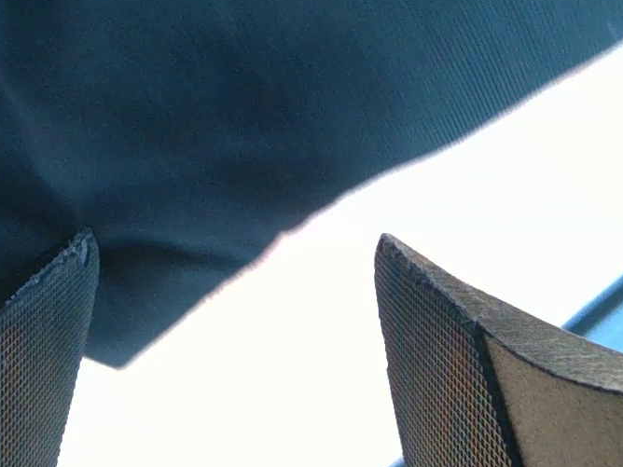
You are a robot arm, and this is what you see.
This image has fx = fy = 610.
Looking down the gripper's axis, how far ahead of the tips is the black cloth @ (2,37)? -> Roughly 1.9 cm ahead of the tips.
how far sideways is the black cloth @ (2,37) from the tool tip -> From here, 4.8 cm left.
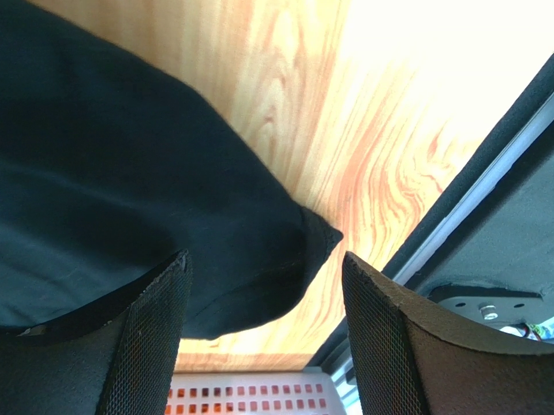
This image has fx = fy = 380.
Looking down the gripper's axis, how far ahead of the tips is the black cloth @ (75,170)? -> Roughly 0.7 cm ahead of the tips.
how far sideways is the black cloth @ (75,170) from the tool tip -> From here, 6.2 cm left.
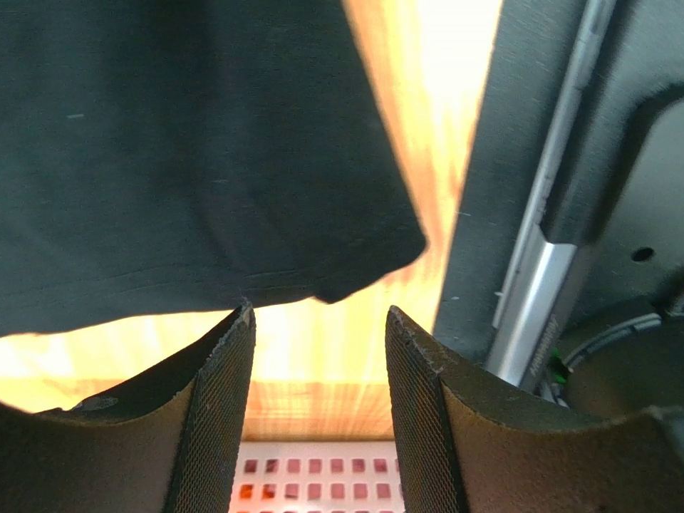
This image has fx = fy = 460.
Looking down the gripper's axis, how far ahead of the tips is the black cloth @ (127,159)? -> Roughly 2.9 cm ahead of the tips.
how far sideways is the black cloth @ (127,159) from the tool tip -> From here, 5.7 cm left.
